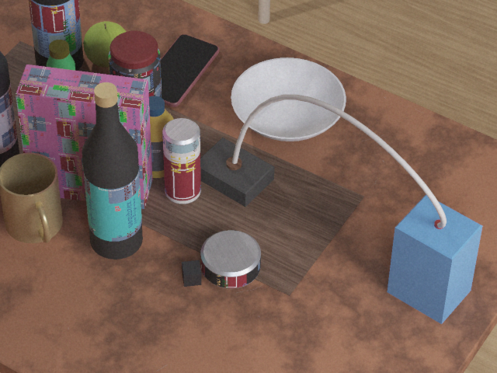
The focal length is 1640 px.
Please compute the straight-line distance between the bottle located at (112,181) and the mug located at (36,208). I need it in centimeters. Answer: They're about 14cm apart.
Estimate the distance from the camera to the cube located at (191,273). I need it in centimeters. Answer: Looks like 229cm.
Give me the range from the camera to the bowl located at (288,113). I need it in centimeters. Answer: It's roughly 253cm from the lens.
What's the depth to the mug located at (36,208), in centimeters? Answer: Its depth is about 229cm.
Please give distance of the bowl located at (288,113) from the cube located at (191,273). I need it in centimeters. Answer: It's about 37cm.
How far into the scene is the bottle located at (112,181), counting from the camera, in centimeters? Answer: Looks like 221cm.
how far away is point (6,157) from the camera in this shot
I need it in centimeters. Answer: I'd estimate 243cm.
Distance of point (269,137) from the lens, in centimeters? Answer: It's 246cm away.
